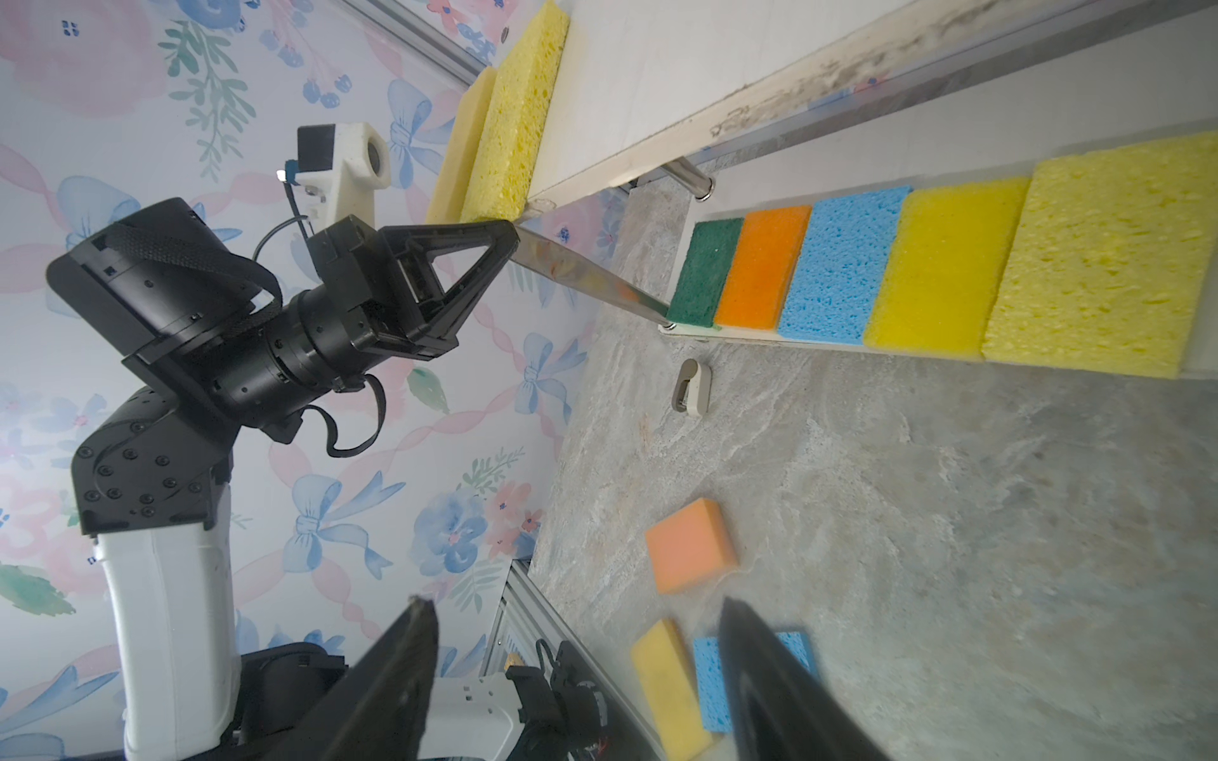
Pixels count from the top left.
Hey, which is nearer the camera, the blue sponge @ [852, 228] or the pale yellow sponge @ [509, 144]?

I'd say the pale yellow sponge.

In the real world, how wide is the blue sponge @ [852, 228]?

The blue sponge @ [852, 228]: about 7.2 cm.

